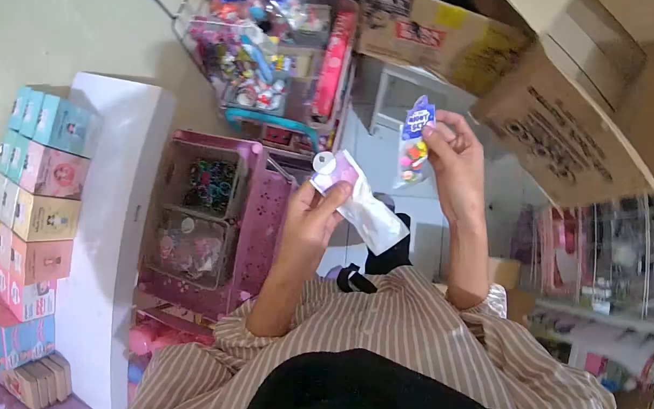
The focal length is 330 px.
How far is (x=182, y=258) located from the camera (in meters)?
0.473

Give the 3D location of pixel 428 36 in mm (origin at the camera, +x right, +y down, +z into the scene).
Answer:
(196, -318, 558)

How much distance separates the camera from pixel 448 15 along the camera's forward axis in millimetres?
474

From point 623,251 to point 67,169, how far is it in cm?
109.3

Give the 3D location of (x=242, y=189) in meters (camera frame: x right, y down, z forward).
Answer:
(-0.132, -0.021, 0.508)

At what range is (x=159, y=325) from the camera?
497 millimetres

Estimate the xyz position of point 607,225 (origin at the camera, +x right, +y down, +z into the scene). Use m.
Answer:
(0.698, 0.080, 0.614)

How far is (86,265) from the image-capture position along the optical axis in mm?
297

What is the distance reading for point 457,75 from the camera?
0.662 m

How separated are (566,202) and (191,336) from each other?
2.532ft

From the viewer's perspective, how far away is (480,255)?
0.341 m

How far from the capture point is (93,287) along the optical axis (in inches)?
11.74

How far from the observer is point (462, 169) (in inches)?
12.27

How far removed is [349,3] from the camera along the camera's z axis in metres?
0.761
